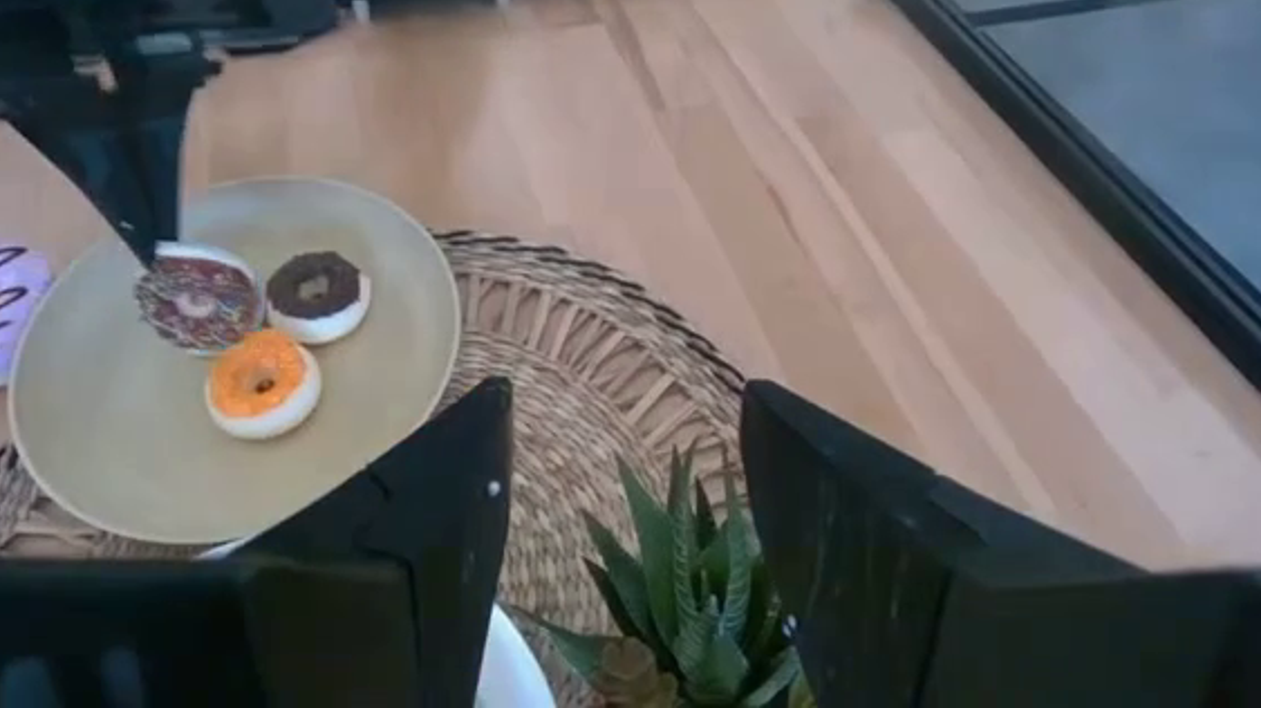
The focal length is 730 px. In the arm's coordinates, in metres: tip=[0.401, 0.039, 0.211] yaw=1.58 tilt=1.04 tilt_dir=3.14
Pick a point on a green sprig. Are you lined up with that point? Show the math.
Green sprig: pixel (690, 597)
Spot straight below the gripper: (592, 650)
Offset right in the picture ≈ 0.029 m
Offset up in the picture ≈ 0.014 m
Picture right, in the arm's axes = (cos(yaw), sin(yaw)) = (cos(1.58), sin(1.58)) = (-0.009, 1.000)
Picture up, in the arm's axes = (-sin(yaw), cos(yaw)) = (-1.000, -0.009)
Move = offset right × picture right + offset up × picture up = 0.029 × (-0.009, 1.000) + 0.014 × (-1.000, -0.009) = (-0.014, 0.029) m
New position = tip + move = (0.401, 0.039) + (-0.014, 0.029) = (0.387, 0.068) m
Distance to move = √((-0.014)² + 0.029²) = 0.032 m
Lined up (within 0.02 m)? 0.032 ≥ 0.02, so no
